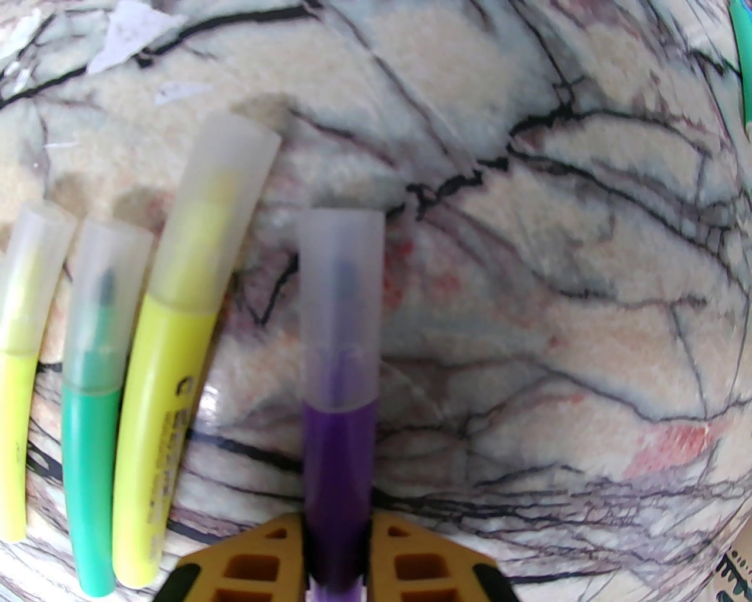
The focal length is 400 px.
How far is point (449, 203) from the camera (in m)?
0.08
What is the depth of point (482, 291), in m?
0.08
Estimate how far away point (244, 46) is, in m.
0.07
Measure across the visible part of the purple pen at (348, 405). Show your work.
Physical span ≈ 1.3 cm
Opposite edges: (304, 405), (376, 405)
Span in pixels = 376 - 304 = 72 px
